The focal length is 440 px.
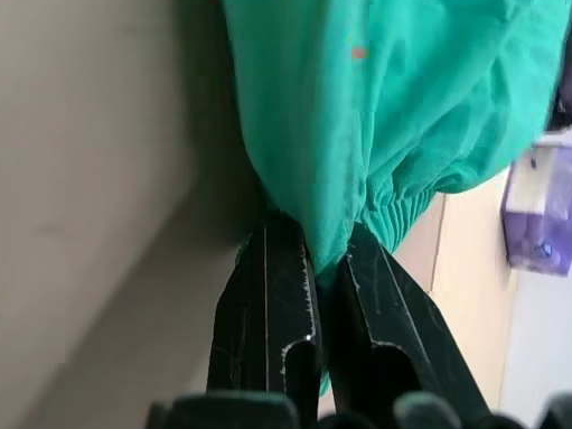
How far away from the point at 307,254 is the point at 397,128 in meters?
0.04

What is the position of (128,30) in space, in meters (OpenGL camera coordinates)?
(-0.026, 0.030, -0.072)

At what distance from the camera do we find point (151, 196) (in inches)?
3.14

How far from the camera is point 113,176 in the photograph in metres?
0.07

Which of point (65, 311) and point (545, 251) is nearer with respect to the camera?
point (65, 311)

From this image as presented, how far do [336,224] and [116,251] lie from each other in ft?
0.12

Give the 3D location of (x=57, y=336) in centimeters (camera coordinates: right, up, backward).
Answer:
(-3.6, -1.9, -6.9)

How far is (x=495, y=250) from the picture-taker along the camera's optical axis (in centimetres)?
42.4

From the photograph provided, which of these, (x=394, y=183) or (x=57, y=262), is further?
(x=394, y=183)

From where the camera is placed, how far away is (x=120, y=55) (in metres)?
0.07

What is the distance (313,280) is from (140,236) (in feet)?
0.11

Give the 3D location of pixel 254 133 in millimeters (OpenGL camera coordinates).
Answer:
(-5, 14, -77)

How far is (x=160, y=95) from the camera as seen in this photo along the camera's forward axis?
0.08 metres

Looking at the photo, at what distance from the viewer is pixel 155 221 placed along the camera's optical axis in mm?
81

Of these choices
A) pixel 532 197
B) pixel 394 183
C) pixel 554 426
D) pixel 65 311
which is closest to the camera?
pixel 554 426

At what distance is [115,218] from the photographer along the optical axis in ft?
0.24

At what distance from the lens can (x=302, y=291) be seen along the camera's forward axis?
65 millimetres

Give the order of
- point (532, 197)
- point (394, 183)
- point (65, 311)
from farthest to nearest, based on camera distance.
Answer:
point (532, 197) → point (394, 183) → point (65, 311)

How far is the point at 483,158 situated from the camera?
0.13 meters

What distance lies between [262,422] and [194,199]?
4.8cm

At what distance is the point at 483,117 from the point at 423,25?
0.115 ft

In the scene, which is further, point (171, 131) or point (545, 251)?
point (545, 251)

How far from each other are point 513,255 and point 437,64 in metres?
0.47
